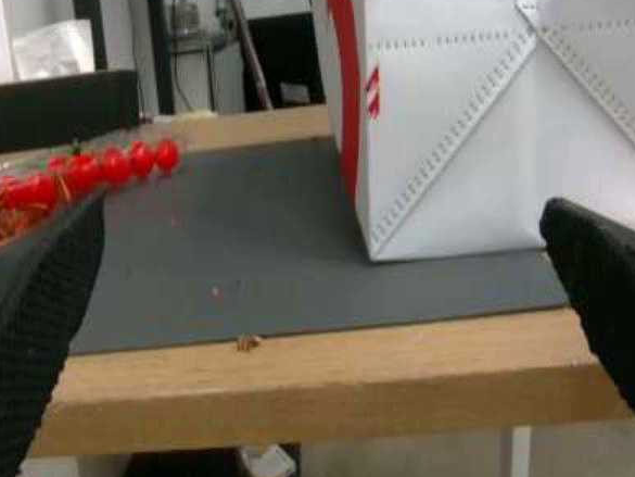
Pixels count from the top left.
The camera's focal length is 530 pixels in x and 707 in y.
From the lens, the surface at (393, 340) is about 21.5 centimeters away.
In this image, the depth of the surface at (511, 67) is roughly 26.5 centimeters.
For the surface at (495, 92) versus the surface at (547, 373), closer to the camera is the surface at (547, 373).
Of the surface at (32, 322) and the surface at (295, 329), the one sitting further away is the surface at (295, 329).
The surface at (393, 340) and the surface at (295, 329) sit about 4.1 centimeters from each other.
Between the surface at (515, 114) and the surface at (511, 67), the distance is 1.8 centimeters.
